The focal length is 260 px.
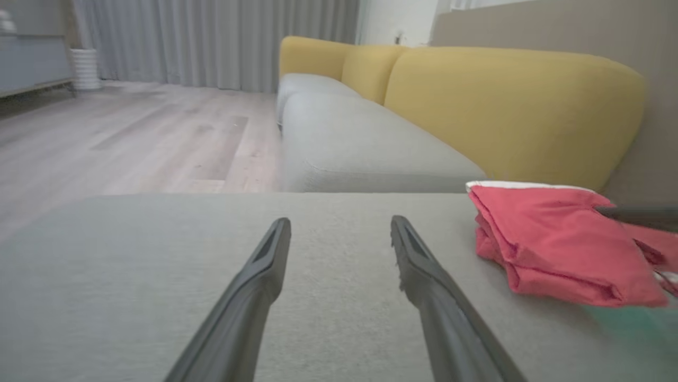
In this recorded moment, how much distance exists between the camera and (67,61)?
1.98 metres

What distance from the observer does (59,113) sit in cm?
170.6

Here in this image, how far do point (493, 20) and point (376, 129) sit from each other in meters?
0.91

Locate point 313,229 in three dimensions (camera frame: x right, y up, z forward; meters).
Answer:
(-0.031, -0.033, 0.323)

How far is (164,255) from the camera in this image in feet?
0.85

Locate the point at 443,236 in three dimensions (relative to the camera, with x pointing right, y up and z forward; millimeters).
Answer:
(137, -45, 340)

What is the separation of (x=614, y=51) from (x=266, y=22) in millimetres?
3356

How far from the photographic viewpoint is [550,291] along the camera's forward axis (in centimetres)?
23.7

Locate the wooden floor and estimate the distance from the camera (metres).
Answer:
(133, 138), 1.472 metres

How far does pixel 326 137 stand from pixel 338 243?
0.51m

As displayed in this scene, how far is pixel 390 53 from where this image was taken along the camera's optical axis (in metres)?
1.56

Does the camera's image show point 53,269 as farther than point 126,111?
No

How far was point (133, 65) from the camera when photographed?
2.97m

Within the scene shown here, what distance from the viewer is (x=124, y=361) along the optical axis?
170mm

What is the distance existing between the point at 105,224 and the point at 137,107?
2340 millimetres

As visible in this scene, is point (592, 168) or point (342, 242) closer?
point (342, 242)

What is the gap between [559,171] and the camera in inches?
26.01

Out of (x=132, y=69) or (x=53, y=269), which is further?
(x=132, y=69)
